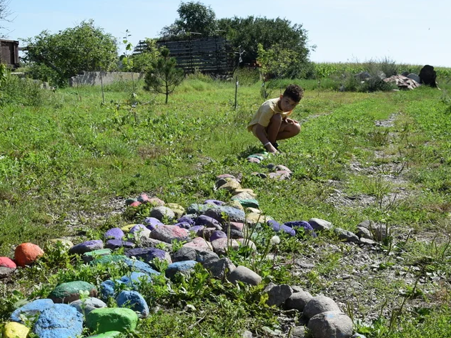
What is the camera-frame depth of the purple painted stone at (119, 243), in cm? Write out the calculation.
Opposite edges: (104, 244), (134, 244)
Real span across the line of sight ≈ 22.0 cm
Span in the image = 134 − 104 = 30 px
Focal length ≈ 540 px
Depth = focal length × real span / span in the image = 540 × 22.0 / 30 = 396.0 cm
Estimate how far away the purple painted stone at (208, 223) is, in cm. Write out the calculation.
Opposite edges: (195, 220), (221, 225)
Real span across the line of sight ≈ 22.4 cm
Span in the image = √((221 − 195)² + (225 − 220)²) = 26 px
Depth = focal length × real span / span in the image = 540 × 22.4 / 26 = 465.2 cm
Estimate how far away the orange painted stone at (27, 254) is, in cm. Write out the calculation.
Opposite edges: (14, 253), (43, 253)
Real span across the line of sight ≈ 20.4 cm
Span in the image = 43 − 14 = 29 px
Depth = focal length × real span / span in the image = 540 × 20.4 / 29 = 379.9 cm
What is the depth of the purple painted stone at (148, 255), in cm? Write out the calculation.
Opposite edges: (125, 254), (169, 254)
Real span across the line of sight ≈ 30.2 cm
Span in the image = 169 − 125 = 44 px
Depth = focal length × real span / span in the image = 540 × 30.2 / 44 = 370.6 cm
